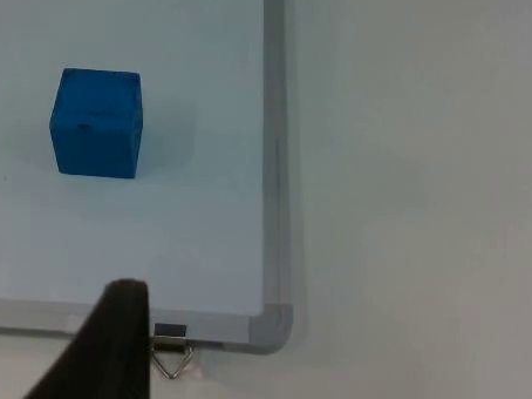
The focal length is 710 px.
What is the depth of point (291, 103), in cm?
50.8
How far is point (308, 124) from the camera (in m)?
0.496
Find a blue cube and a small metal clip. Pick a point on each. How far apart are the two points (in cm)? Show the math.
Blue cube: pixel (99, 123), depth ≈ 42.4 cm
Small metal clip: pixel (171, 352), depth ≈ 39.2 cm
Offset in the image plane ≈ 13.3 cm
Depth offset = 42.4 - 39.2 = 3.2 cm
Straight-line distance = √(offset in the image plane² + depth offset²) = √(13.3² + 3.2²) = 13.7 cm
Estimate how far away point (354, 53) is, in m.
0.541
